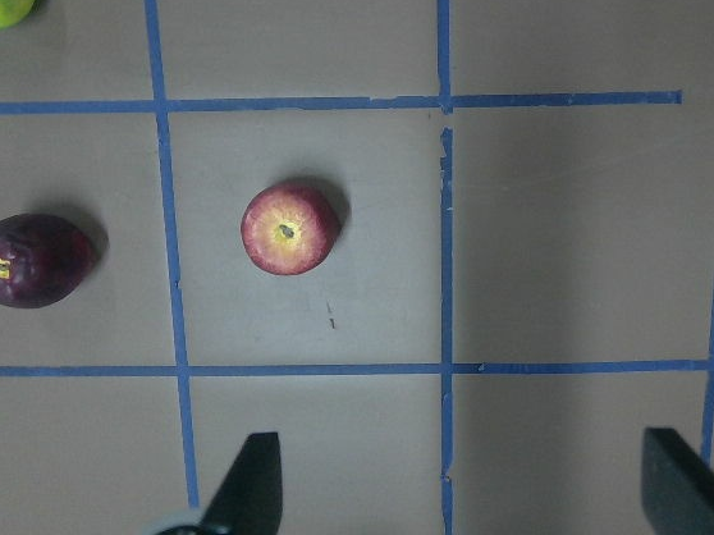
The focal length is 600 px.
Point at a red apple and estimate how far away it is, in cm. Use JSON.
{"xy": [291, 229], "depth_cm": 44.7}
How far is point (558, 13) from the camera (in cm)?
45.6
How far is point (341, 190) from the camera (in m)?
0.491
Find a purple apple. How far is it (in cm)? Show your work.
Position in the image: (36, 260)
Edges: (49, 214), (49, 303)
Size in the image = 303 - 214 = 89 px
Physical size ~ 7.0 cm
Depth = focal length * physical size / size in the image = 600 * 7.0 / 89 = 47.2 cm
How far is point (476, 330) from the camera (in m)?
0.520
